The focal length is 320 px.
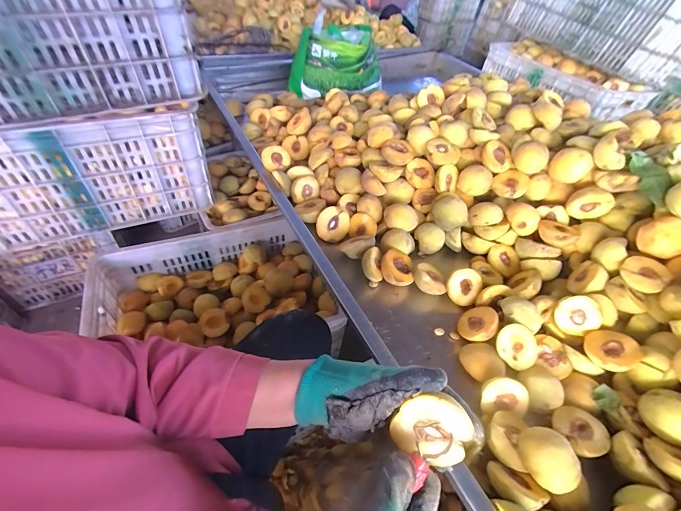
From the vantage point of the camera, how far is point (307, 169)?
735 millimetres

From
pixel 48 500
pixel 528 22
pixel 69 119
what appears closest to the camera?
pixel 48 500

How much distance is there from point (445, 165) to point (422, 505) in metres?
0.61

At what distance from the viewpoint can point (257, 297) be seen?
0.83 metres

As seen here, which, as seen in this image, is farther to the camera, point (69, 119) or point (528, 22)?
point (528, 22)

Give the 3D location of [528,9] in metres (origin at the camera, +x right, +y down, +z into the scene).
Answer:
(0.681, -0.894, 1.178)

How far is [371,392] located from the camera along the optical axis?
0.30 m

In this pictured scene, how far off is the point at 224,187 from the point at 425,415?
913mm

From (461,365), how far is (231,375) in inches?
14.12

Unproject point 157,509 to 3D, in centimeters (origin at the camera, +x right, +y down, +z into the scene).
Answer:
(-13.3, 18.5, 23.6)

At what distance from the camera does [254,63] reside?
1284 mm

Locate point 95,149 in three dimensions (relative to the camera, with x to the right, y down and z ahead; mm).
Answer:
(-517, -224, 684)

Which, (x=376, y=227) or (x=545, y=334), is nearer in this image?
(x=545, y=334)

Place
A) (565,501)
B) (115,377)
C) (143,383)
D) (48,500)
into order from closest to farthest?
(48,500)
(115,377)
(143,383)
(565,501)

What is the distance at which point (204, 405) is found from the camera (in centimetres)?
32.4

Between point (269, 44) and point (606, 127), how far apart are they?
124.4 cm

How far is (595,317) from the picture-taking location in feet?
1.66

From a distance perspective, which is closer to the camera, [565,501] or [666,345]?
[565,501]

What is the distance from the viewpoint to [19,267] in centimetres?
86.9

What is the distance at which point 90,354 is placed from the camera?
270 mm

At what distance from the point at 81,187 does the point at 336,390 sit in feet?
2.52

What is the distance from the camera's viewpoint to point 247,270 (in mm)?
917

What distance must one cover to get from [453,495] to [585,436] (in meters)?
0.33
